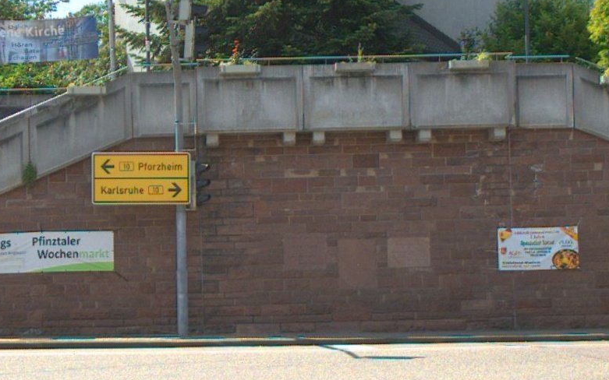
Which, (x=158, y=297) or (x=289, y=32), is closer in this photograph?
(x=158, y=297)

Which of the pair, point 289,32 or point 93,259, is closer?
point 93,259

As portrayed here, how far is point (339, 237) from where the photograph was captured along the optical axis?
2658cm

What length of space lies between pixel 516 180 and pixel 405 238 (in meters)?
2.65

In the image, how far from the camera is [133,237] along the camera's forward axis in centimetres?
2606

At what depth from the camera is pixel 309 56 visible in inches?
1233

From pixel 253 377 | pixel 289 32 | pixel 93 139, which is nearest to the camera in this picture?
pixel 253 377

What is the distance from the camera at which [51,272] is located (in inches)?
1027

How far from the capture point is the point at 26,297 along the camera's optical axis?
85.4 ft

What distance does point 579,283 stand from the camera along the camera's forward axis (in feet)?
88.0

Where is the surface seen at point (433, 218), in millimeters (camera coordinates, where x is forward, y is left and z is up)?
(26714, -2716, -569)

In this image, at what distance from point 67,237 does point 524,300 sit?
9687 millimetres

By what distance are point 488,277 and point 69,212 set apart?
888cm

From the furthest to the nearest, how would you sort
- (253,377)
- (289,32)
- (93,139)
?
1. (289,32)
2. (93,139)
3. (253,377)

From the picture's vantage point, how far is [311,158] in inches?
1049

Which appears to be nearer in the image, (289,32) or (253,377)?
(253,377)

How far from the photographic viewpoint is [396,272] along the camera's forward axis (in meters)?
26.6

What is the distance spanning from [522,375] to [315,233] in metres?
12.0

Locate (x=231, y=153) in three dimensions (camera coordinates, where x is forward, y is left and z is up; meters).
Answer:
(26.37, 1.54, 0.72)

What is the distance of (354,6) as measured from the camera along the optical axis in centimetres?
3188

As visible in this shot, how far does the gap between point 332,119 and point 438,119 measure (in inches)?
86.6

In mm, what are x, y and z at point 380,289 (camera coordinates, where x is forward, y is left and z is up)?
(26539, -1583, -1993)

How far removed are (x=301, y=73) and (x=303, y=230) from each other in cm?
312
